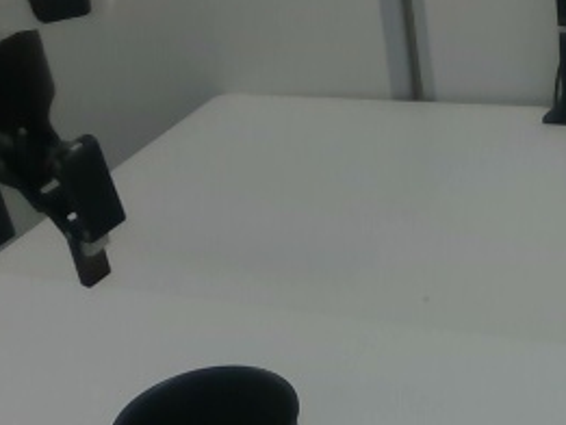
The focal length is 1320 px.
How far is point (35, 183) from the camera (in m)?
0.80
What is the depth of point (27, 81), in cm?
76.0
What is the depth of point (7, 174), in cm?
79.5
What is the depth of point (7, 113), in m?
0.76
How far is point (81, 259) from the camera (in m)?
0.82
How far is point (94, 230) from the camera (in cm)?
79.1
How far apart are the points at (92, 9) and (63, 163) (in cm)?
8.9
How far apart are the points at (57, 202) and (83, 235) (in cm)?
2.5
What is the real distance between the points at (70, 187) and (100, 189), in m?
0.02
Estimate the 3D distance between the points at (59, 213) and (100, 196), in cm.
2.8
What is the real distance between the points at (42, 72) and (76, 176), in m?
0.07
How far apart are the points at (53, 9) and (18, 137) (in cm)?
8.6
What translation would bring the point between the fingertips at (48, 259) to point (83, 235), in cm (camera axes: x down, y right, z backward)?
-0.9, 3.6, 5.8
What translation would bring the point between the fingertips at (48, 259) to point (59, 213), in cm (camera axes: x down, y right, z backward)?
-2.1, 2.3, 6.7
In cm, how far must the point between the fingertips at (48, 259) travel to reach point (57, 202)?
7.5
